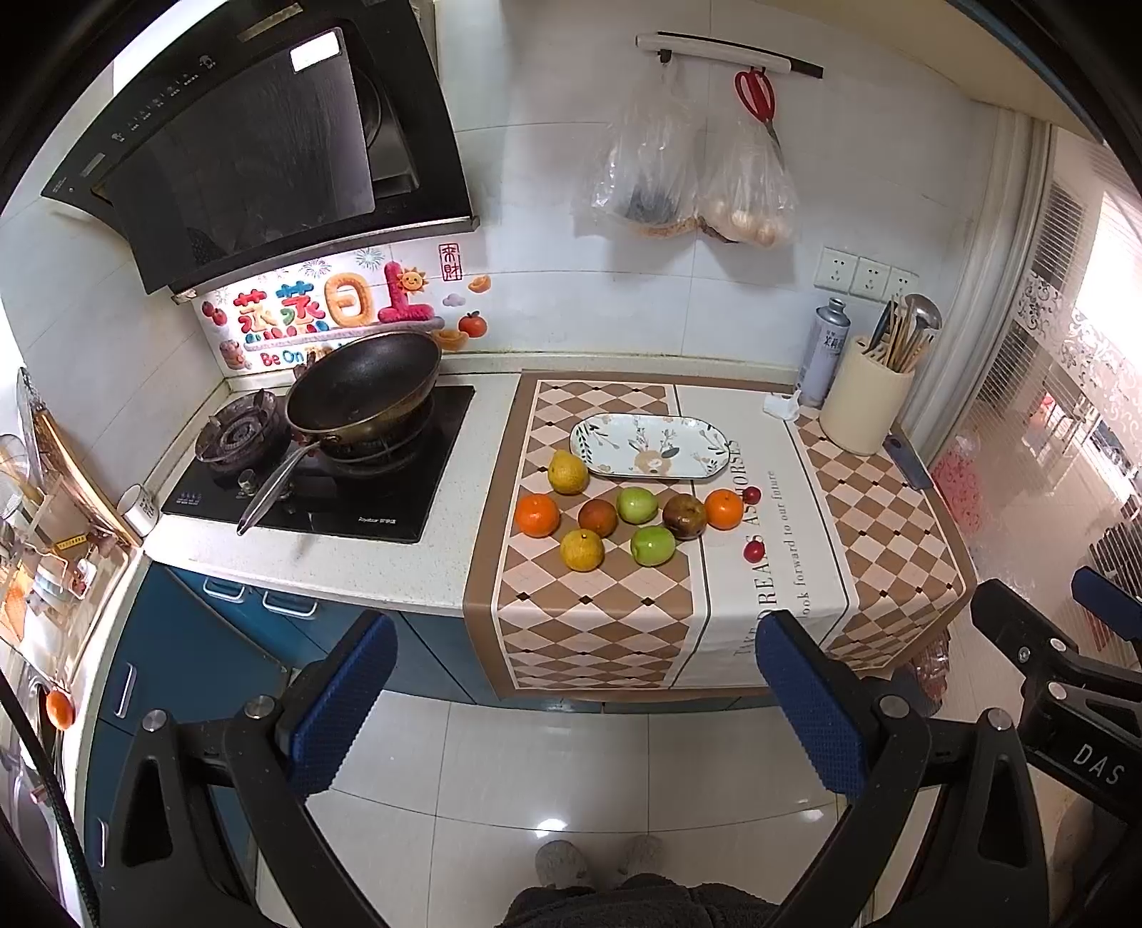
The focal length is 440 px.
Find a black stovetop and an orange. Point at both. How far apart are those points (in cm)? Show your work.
Black stovetop: at (386, 507), depth ≈ 67.8 cm
Orange: at (537, 513), depth ≈ 62.3 cm
Gap in the image plane ≈ 25.8 cm
Depth gap = 67.8 - 62.3 = 5.5 cm
Distance = sqrt(gap in the image plane^2 + depth gap^2) = sqrt(25.8^2 + 5.5^2) = 26.4 cm
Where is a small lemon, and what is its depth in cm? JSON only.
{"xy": [569, 475], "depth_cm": 66.3}
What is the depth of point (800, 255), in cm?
69.3
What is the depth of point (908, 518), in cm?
64.0
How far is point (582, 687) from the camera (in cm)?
73.6
